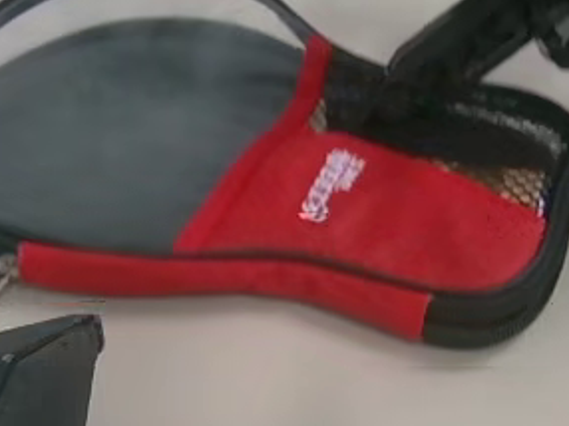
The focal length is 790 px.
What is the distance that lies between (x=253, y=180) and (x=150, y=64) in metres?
0.106

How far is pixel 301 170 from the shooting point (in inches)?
12.68

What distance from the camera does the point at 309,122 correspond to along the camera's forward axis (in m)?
0.347

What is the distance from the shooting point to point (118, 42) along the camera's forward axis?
0.406 meters

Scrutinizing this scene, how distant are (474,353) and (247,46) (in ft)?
0.667

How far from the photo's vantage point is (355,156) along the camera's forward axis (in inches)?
12.84

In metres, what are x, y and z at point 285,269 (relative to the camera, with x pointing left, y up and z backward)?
(0.000, -0.021, -0.278)

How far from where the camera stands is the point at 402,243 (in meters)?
0.287

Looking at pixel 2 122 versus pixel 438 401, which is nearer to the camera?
pixel 438 401

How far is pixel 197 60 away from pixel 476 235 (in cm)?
17.4

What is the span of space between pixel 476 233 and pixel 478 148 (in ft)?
0.169

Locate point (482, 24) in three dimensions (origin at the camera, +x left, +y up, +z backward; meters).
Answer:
(-0.075, 0.071, -0.301)

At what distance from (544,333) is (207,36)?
22.9 centimetres

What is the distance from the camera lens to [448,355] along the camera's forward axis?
0.262 m

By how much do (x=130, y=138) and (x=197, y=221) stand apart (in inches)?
2.70

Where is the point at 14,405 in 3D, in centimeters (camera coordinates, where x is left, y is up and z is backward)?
(2.6, -1.8, -7.3)

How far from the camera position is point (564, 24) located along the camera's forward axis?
11.41 inches

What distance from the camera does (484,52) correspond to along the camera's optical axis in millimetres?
309

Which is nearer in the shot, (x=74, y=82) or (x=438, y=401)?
(x=438, y=401)

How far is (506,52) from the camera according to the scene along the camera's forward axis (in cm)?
30.9
